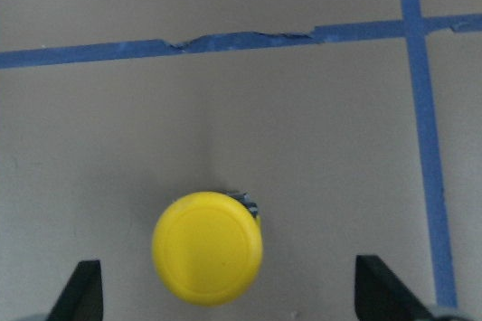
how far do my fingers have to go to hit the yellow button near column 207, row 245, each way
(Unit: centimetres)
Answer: Left: 1 centimeter, up: 0 centimeters and forward: 1 centimeter
